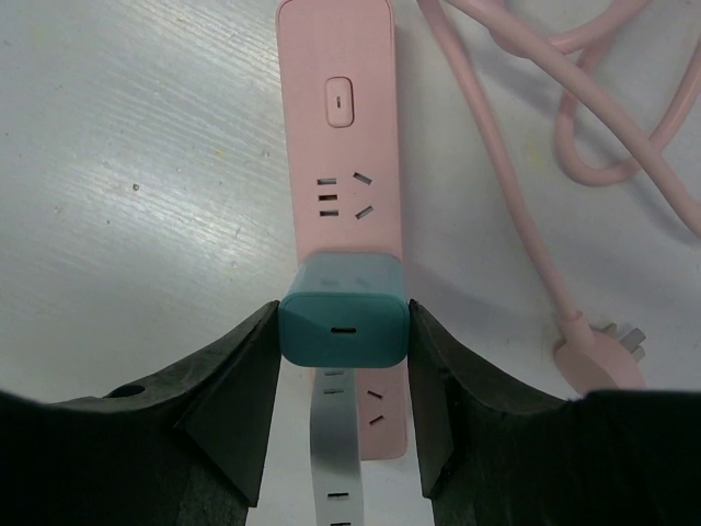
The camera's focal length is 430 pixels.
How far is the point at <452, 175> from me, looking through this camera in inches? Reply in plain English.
The picture puts the point at <452, 175> at a depth of 7.8 inches.
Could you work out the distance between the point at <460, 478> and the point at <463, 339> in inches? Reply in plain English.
The point at <460, 478> and the point at <463, 339> sit about 6.0 inches from each other.
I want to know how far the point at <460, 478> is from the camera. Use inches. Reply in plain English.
Along the camera's viewing axis, the point at <460, 478> is 2.7 inches out.
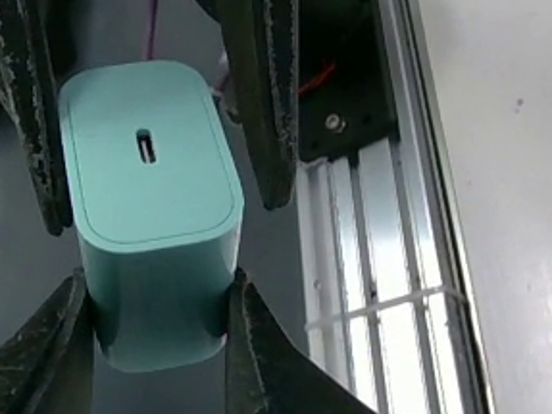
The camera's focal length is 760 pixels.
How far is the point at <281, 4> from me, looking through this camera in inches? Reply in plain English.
The picture puts the point at <281, 4> at a depth of 5.3 inches.
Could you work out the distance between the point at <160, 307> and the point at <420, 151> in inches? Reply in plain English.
The point at <160, 307> and the point at <420, 151> sit about 13.7 inches from each other.
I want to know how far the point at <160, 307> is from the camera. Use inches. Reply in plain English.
Along the camera's viewing axis, the point at <160, 307> is 5.0 inches out.
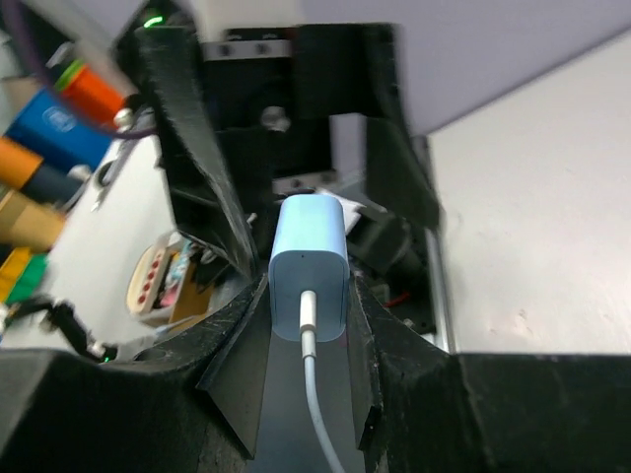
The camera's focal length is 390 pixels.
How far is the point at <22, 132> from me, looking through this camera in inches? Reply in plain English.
The picture puts the point at <22, 132> at a depth of 85.8 inches.
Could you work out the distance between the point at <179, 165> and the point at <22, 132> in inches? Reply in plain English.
The point at <179, 165> and the point at <22, 132> sit about 103.4 inches from each other.
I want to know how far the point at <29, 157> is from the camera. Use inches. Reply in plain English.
Along the camera's viewing axis, the point at <29, 157> is 85.5 inches out.
